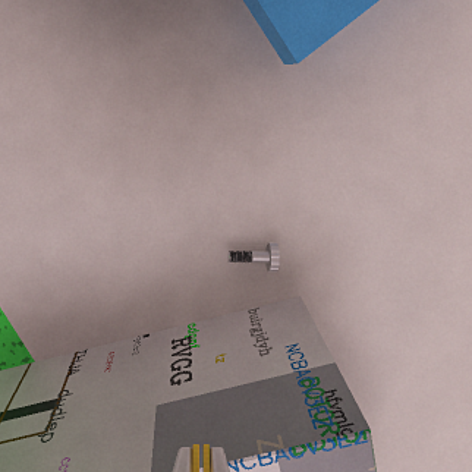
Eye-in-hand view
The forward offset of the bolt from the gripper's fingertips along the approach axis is 102 mm.
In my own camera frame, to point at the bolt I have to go up.
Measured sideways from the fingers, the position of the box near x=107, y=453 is 34 mm to the left.
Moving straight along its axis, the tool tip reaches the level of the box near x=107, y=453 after 35 mm.
